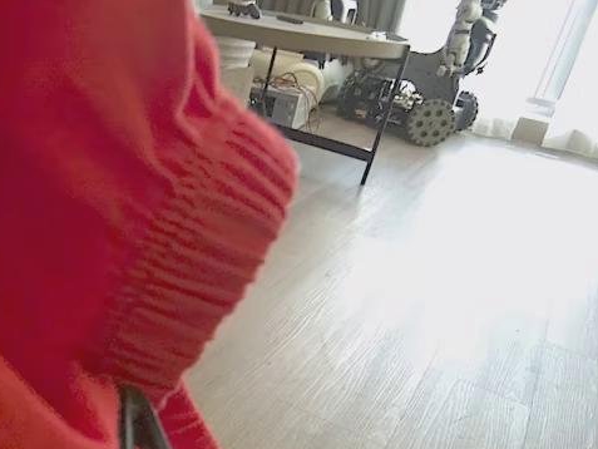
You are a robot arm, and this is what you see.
From the camera, how far is pixel [312, 309]? No need to be exact. Spell it out. one hundred forty-three centimetres
I need to know if pixel [554, 384] is closer than 200 centimetres to the camera. (Y/N) Y
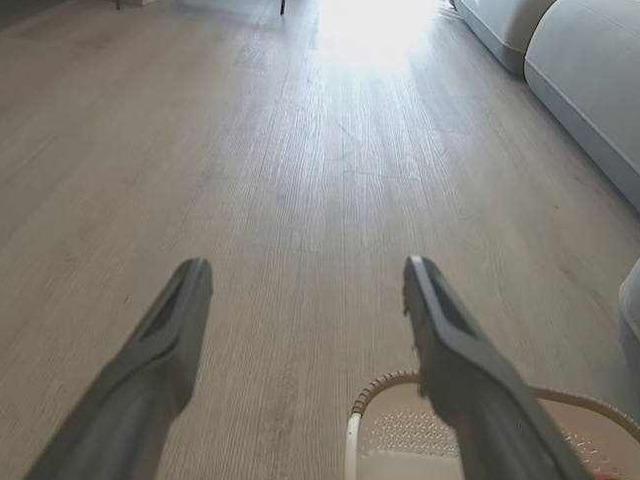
From the camera, how far is pixel [179, 131]? No need to be exact. Spell it out. one hundred eighteen centimetres
I need to know if pixel [564, 310] is closer than 150 centimetres to the camera. (Y/N) Y
